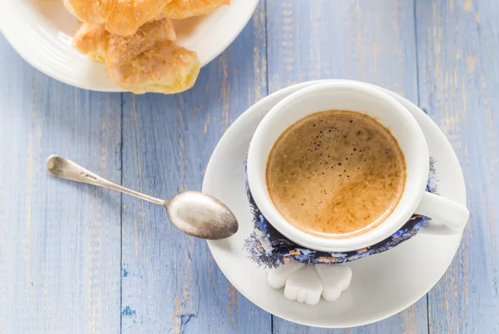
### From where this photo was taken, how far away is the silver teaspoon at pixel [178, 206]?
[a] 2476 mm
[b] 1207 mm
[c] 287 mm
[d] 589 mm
d

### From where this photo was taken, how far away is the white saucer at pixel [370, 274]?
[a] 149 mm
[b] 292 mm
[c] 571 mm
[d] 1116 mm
c

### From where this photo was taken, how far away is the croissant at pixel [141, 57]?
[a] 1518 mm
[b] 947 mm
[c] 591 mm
c

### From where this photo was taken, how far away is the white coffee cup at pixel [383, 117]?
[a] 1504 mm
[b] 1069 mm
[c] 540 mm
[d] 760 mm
c

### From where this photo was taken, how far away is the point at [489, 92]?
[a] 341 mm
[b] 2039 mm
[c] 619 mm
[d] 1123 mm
c

